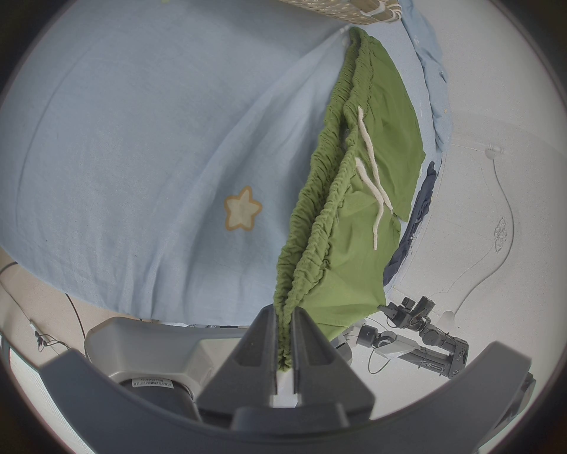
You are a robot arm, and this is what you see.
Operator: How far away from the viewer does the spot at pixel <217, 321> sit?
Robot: Somewhere near 0.150 metres.
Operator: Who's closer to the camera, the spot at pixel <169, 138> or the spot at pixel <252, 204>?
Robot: The spot at pixel <169, 138> is closest.
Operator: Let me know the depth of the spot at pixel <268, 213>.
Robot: Roughly 0.142 metres from the viewpoint.
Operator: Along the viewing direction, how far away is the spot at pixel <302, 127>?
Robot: The spot at pixel <302, 127> sits about 0.127 metres away.
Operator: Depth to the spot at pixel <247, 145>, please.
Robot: About 0.107 metres.
